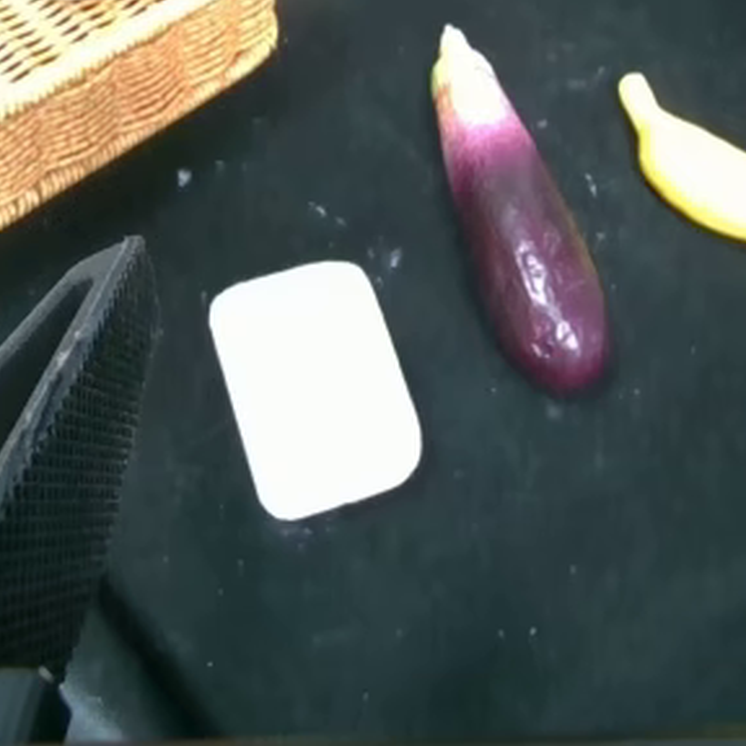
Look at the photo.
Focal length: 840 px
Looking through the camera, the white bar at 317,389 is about 292 millimeters away.
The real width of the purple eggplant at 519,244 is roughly 42 millimeters.
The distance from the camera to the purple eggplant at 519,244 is 317 millimeters.
